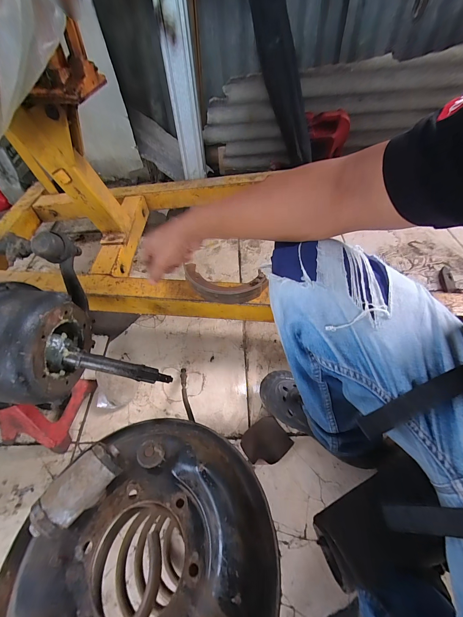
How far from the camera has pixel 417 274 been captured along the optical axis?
884mm

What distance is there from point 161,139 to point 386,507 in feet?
4.589

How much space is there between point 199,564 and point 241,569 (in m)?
0.046

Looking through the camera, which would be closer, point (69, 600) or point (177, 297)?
point (69, 600)

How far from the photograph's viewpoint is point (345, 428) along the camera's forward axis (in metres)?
0.445

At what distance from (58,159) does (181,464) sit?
716mm

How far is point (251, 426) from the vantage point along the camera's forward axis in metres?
0.606

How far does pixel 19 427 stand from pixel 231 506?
53.6cm

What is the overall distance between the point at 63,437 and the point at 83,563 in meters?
0.415

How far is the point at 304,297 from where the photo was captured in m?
0.327

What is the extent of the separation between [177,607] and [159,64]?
1.453 metres

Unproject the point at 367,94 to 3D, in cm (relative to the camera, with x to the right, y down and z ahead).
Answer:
(50.2, -78.9, 96.6)

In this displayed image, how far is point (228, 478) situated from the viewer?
30.6 centimetres

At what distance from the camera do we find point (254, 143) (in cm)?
117.9

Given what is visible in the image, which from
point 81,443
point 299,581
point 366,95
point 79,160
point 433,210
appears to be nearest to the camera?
point 433,210

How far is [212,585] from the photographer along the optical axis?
0.801 feet

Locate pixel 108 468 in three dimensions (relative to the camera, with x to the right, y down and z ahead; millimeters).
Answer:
(-136, 177, 289)

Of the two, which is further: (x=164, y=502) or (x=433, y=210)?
(x=164, y=502)

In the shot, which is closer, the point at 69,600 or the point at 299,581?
the point at 69,600

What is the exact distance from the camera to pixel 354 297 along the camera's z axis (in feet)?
1.028

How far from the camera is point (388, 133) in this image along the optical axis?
1142 millimetres

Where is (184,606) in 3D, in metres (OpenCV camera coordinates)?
(-0.043, 0.273, 0.240)

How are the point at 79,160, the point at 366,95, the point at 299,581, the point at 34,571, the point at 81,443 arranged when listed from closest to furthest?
the point at 34,571, the point at 299,581, the point at 81,443, the point at 79,160, the point at 366,95
